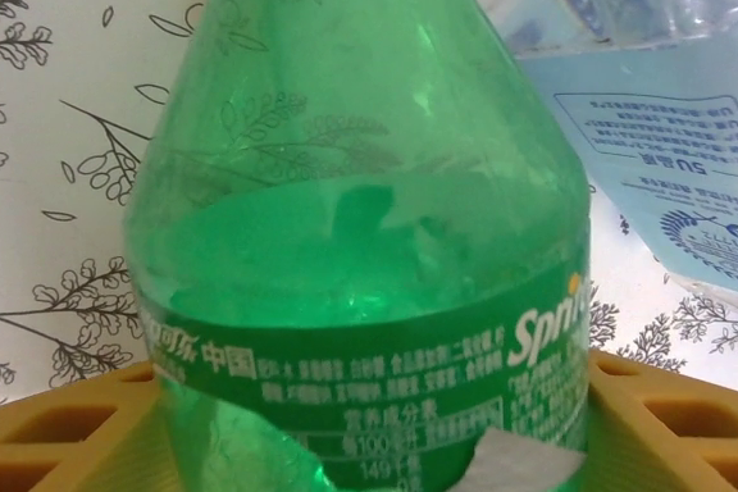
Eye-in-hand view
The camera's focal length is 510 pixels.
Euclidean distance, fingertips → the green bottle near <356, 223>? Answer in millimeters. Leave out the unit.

50

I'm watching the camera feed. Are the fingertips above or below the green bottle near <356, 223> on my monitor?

below

